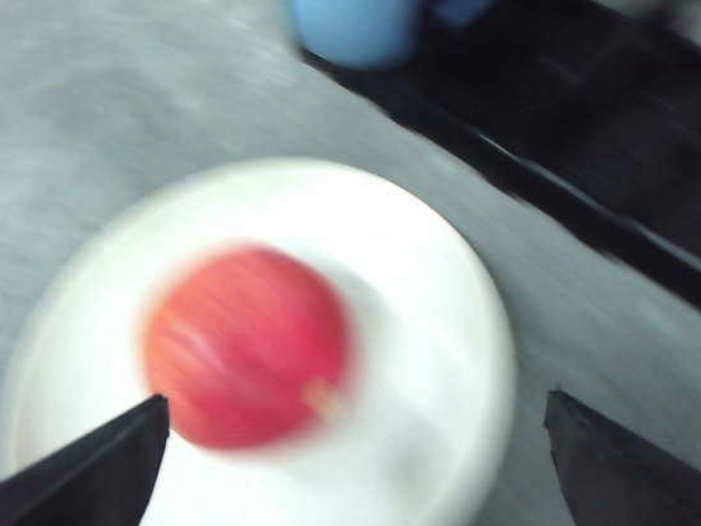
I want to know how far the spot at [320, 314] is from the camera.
about 21.2cm
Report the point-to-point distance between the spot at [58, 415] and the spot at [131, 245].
about 8.7cm
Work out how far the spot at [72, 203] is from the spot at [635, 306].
about 29.1cm
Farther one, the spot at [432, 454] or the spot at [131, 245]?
the spot at [131, 245]
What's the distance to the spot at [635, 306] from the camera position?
about 23.5cm
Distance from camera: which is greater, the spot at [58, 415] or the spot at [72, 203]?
the spot at [72, 203]
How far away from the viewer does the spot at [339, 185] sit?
about 27.2cm
